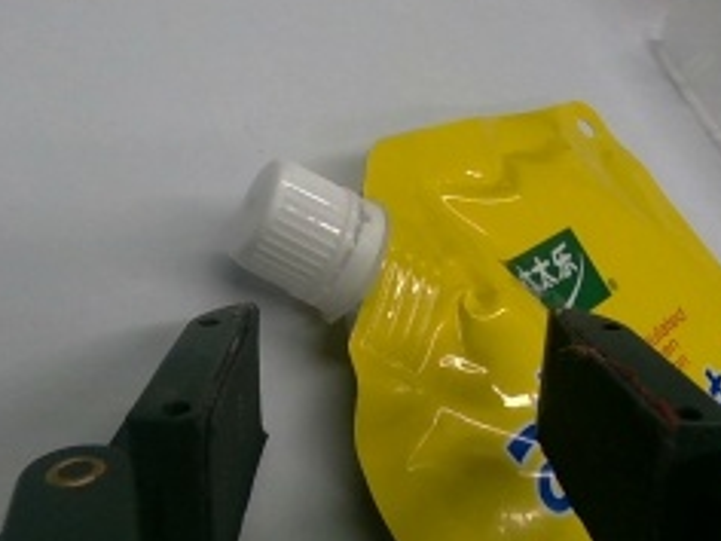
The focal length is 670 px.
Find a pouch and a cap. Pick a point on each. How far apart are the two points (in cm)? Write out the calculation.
Pouch: pixel (456, 383), depth: about 10.4 cm
Cap: pixel (303, 236), depth: about 11.6 cm
Gap in the image plane: about 3.5 cm
Depth gap = 11.6 - 10.4 = 1.2 cm
Total distance = sqrt(gap in the image plane^2 + depth gap^2) = sqrt(3.5^2 + 1.2^2) = 3.7 cm
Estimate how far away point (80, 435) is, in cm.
10.0
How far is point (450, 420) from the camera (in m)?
0.101
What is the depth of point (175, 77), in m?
0.144
